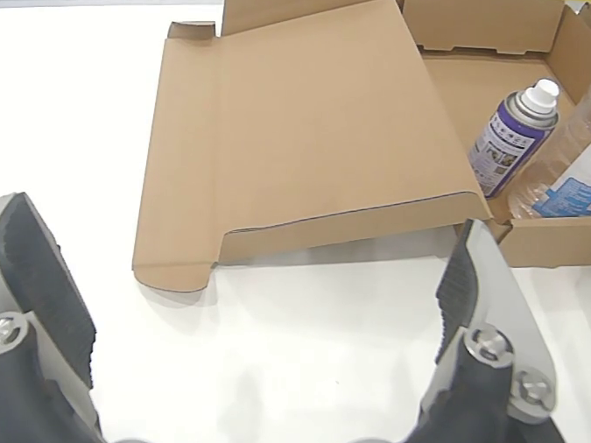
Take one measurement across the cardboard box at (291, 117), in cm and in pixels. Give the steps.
True size ≈ 26.7 cm
Opposite edges: (147, 153), (430, 83)
Size in the image = √((430 - 147)² + (153 - 83)²) = 292 px
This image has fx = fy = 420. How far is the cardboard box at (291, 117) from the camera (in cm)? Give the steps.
Depth = focal length · true size / size in the image = 420 · 26.7 / 292 = 38.4 cm
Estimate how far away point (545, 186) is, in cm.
35.4
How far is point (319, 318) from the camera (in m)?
0.313
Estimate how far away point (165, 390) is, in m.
0.280
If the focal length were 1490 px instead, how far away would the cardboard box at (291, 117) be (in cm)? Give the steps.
Depth = focal length · true size / size in the image = 1490 · 26.7 / 292 = 136.2 cm
